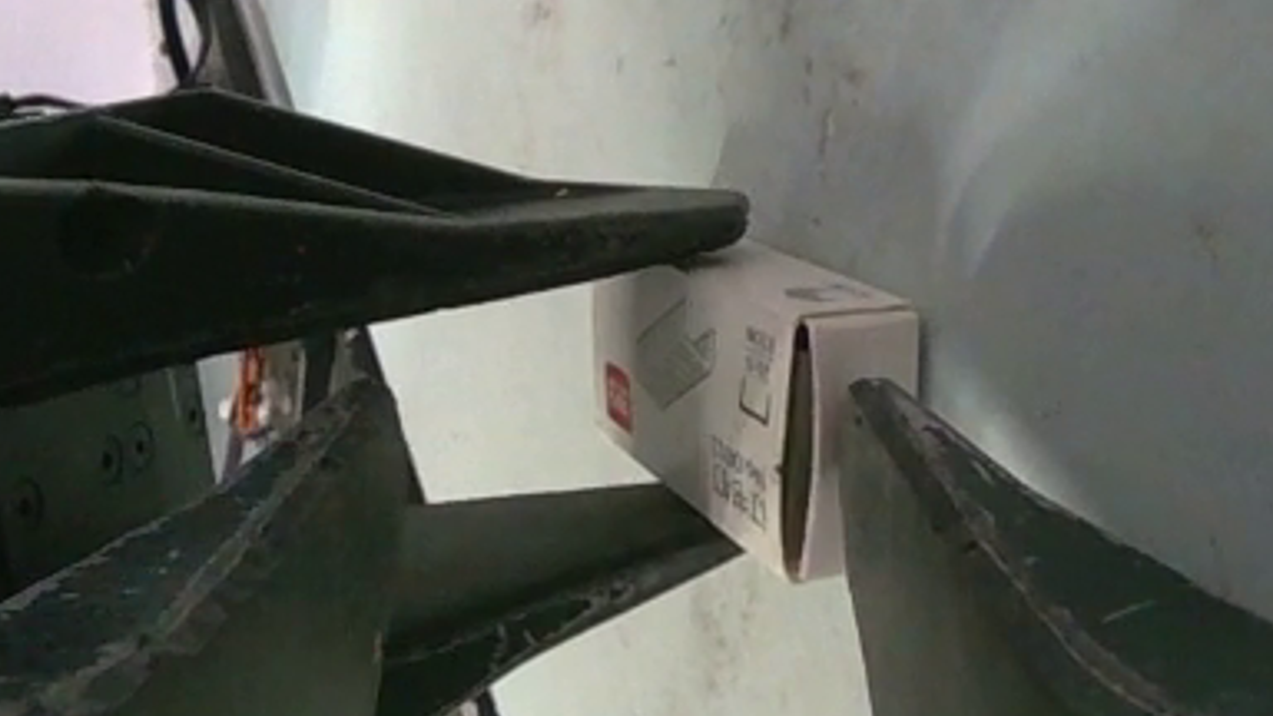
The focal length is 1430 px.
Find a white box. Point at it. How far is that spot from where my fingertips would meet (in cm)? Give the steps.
Where the fingertips would meet: pixel (614, 403), depth ≈ 14.9 cm
White box: pixel (730, 336), depth ≈ 16.2 cm
Ahead = object depth - fingertip depth = 16.2 - 14.9 = 1.3 cm
Right of the fingertips ≈ 1.3 cm
Down from the fingertips ≈ -0.6 cm
Distance = √(ahead² + right² + down²) = √(1.3² + 1.3² + (-0.6)²) = 1.9 cm
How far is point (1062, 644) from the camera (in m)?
0.078
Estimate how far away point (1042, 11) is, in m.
0.134
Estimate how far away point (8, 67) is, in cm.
79.5
